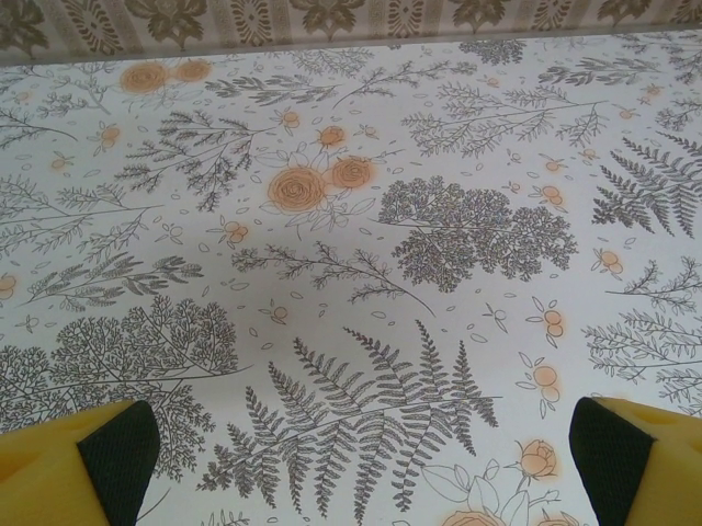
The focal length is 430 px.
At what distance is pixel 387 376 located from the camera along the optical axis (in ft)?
0.788

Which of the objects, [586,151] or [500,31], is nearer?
[586,151]

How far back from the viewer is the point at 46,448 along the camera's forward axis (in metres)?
0.070

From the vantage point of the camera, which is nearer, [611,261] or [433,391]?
[433,391]

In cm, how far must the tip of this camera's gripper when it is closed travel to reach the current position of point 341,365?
15.2

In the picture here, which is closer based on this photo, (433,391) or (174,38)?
(433,391)

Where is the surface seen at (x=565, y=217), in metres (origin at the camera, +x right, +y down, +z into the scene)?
(0.145, -0.032, 0.292)

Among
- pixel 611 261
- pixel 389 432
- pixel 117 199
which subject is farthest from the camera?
pixel 117 199

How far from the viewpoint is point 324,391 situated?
0.236 metres

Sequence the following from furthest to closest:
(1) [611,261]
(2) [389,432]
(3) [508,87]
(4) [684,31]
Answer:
(4) [684,31]
(3) [508,87]
(1) [611,261]
(2) [389,432]

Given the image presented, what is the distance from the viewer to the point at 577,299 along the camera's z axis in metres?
0.262

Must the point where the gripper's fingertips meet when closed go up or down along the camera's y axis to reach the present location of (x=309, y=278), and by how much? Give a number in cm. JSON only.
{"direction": "up", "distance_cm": 2.5}

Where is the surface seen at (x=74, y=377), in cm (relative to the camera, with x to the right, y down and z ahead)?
(-15.9, 6.5, 24.0)

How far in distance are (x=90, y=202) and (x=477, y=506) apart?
30.9 cm

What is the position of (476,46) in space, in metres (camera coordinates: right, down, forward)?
(0.109, -0.194, 0.378)

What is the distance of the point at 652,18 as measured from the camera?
15.83 inches

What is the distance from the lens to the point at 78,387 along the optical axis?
0.237 m

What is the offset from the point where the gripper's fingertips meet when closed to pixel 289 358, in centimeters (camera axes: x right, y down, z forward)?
(-3.9, 2.0, 15.1)

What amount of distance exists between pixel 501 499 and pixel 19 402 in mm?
263

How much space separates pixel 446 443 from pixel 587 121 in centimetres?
27.2

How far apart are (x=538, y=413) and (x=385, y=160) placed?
0.195 meters

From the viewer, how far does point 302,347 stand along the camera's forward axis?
248 mm

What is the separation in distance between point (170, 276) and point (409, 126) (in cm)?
20.6

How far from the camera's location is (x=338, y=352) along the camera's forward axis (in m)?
0.247

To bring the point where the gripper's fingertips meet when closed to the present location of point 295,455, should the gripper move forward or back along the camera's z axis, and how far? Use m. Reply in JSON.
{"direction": "forward", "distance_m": 0.127}

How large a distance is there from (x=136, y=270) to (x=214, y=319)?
0.213ft

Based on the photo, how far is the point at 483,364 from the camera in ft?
0.799
